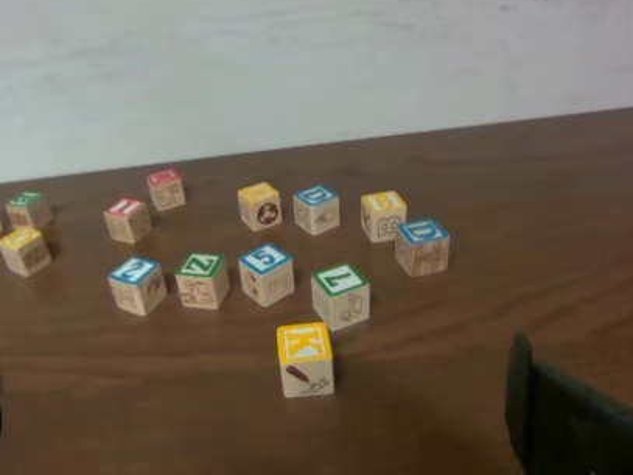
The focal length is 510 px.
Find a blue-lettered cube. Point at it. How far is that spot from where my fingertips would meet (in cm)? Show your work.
Where the fingertips would meet: pixel (242, 414), depth ~ 9.5 cm
Blue-lettered cube: pixel (420, 242), depth ~ 36.7 cm
Forward = object depth - fingertip depth = 36.7 - 9.5 = 27.2 cm
Right of the fingertips ~ 12.9 cm
Down from the fingertips ~ -2.5 cm
Total distance = sqrt(forward**2 + right**2 + down**2) = sqrt(27.2**2 + 12.9**2 + (-2.5)**2) = 30.2 cm
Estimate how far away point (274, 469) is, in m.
0.262
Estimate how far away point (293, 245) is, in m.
0.439
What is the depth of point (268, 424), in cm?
28.6
